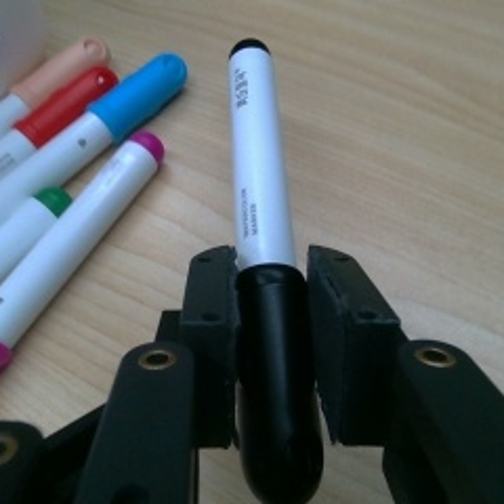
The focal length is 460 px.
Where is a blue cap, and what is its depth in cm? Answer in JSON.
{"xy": [139, 97], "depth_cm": 17.8}
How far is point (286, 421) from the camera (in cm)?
8.1
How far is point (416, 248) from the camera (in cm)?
15.6
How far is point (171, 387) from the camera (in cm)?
6.2
